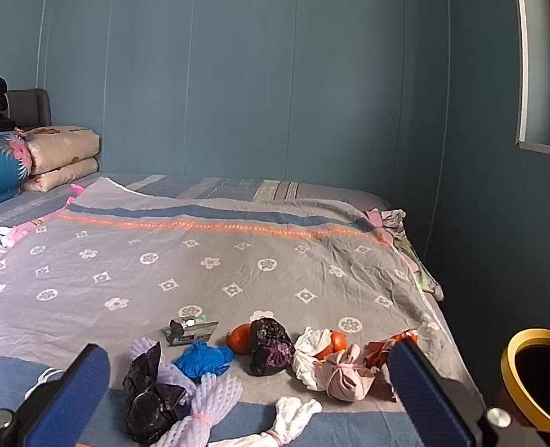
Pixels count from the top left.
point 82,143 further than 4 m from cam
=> No.
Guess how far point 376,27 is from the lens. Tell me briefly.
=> Estimated at 1.61 m.
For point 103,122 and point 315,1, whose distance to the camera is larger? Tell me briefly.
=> Point 103,122 is farther.
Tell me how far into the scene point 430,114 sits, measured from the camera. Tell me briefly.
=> I'd estimate 1.69 m.
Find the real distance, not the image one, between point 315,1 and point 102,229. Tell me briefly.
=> About 1.60 m apart.
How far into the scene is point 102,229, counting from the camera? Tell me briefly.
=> Depth: 0.91 m.
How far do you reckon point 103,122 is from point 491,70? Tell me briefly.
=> About 2.17 m.
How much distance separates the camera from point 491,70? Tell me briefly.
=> Estimated at 1.11 m.
